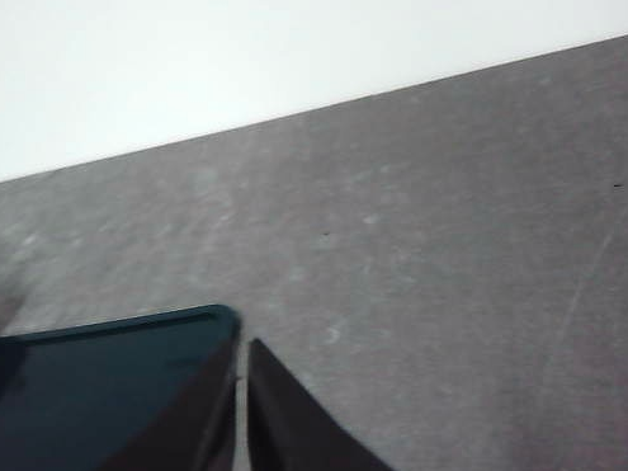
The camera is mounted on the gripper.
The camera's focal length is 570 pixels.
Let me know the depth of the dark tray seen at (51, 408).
roughly 42.6 cm
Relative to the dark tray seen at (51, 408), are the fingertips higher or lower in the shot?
higher
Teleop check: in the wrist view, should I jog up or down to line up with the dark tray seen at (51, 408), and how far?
down by 21.1 cm
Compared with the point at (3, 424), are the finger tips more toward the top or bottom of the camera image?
top
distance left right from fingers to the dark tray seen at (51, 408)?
left by 13.9 cm
